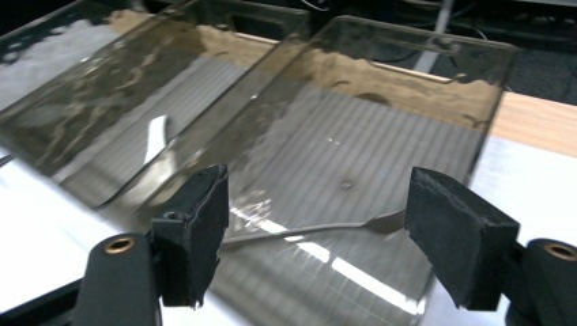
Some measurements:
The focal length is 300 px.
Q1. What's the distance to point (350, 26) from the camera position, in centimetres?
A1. Maybe 28.8cm.

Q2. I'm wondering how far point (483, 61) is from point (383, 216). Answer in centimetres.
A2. That's roughly 15.1cm.

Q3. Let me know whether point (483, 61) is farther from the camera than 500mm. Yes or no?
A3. No.

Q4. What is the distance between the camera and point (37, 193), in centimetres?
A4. 29.4cm.

